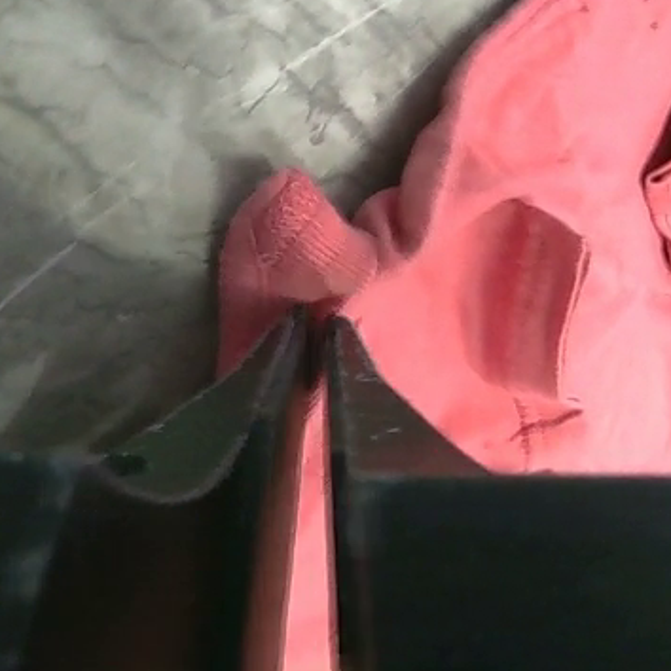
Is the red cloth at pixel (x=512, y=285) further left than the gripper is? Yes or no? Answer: No
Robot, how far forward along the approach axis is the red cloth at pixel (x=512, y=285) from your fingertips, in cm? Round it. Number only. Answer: 4
